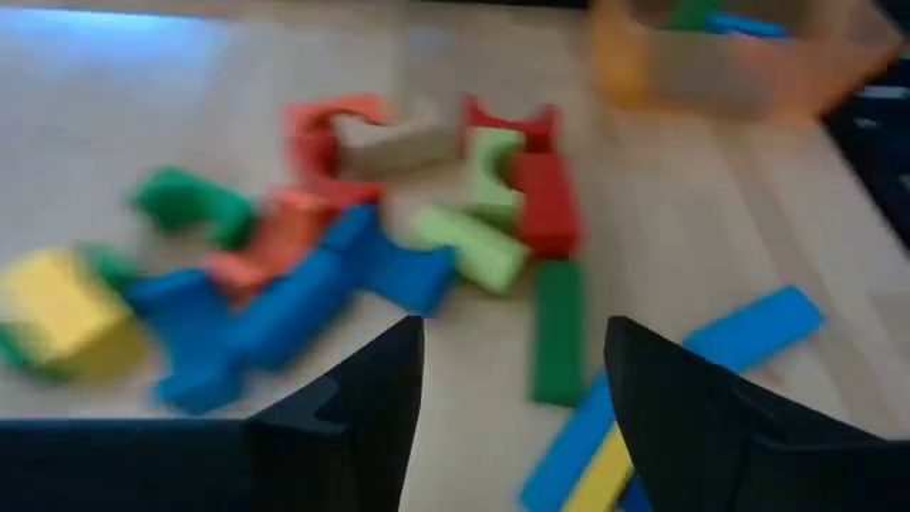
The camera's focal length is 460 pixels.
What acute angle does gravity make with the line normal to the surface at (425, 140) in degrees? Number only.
86

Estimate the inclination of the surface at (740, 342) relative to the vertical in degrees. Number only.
87

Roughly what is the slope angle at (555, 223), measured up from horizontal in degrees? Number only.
1

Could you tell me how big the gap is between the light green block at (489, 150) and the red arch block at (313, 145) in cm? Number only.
4.7

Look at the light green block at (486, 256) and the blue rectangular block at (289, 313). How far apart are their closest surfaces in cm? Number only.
3.8

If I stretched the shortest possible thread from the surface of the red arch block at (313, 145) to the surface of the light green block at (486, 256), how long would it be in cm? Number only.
2.3

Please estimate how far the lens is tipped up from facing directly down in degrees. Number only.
33

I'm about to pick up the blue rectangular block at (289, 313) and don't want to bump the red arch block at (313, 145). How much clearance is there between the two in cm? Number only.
2.8

